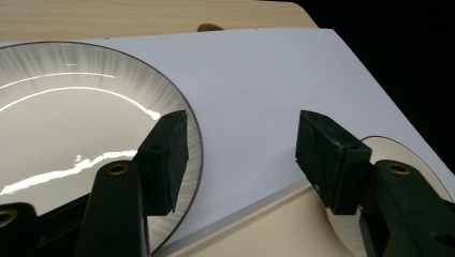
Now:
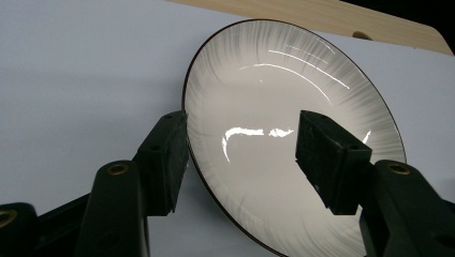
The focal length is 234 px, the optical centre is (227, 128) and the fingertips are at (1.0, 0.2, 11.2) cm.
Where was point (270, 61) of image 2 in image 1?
[56, 85]
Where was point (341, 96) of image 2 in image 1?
[150, 98]
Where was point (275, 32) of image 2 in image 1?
[45, 54]
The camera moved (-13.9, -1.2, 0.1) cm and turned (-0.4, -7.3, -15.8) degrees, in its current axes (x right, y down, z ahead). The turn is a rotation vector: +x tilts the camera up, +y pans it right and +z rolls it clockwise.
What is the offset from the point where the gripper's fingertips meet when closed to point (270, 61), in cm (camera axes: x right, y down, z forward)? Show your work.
In image 1: (56, 85)
Lens distortion: small
Corrected for the turn = (56, 85) rotated by (0.4, 7.3, 15.8) degrees = (114, 49)
Parallax in x = 114 − 270 = -156 px
Pixels from centre = 114 − 227 = -113 px
Depth = (focal length × move right − pixels from centre × move ahead) ÷ parallax = (234 × (-13.9) − (-113) × 0.1) ÷ (-156) = (-3252.6 − (-11.3)) ÷ (-156) = -3241.3 ÷ (-156) = 20.8 cm
Right of the camera = (x − centre x) × depth ÷ focal length = (270 − 227) × 20.8 ÷ 234 = 3.8 cm
Down from the camera = (y − centre y) × depth ÷ focal length = (61 − 128) × 20.8 ÷ 234 = -6.0 cm
From the fingertips = (right, down, depth) − fingertips = (3.8, -6.0, 20.8) − (1.0, 0.2, 11.2) = (2.8, -6.2, 9.6) cm
Between the fingers? no
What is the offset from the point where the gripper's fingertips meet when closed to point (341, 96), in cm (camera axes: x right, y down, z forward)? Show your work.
In image 1: (150, 98)
Lens distortion: small
Corrected for the turn = (150, 98) rotated by (0.4, 7.3, 15.8) degrees = (192, 82)
Parallax in x = 192 − 341 = -149 px
Pixels from centre = 192 − 227 = -35 px
Depth = (focal length × move right − pixels from centre × move ahead) ÷ parallax = (234 × (-13.9) − (-35) × 0.1) ÷ (-149) = (-3252.6 − (-3.5)) ÷ (-149) = -3249.1 ÷ (-149) = 21.8 cm
Right of the camera = (x − centre x) × depth ÷ focal length = (341 − 227) × 21.8 ÷ 234 = 10.6 cm
Down from the camera = (y − centre y) × depth ÷ focal length = (96 − 128) × 21.8 ÷ 234 = -3.0 cm
From the fingertips = (right, down, depth) − fingertips = (10.6, -3.0, 21.8) − (1.0, 0.2, 11.2) = (9.6, -3.2, 10.6) cm
Between the fingers? no
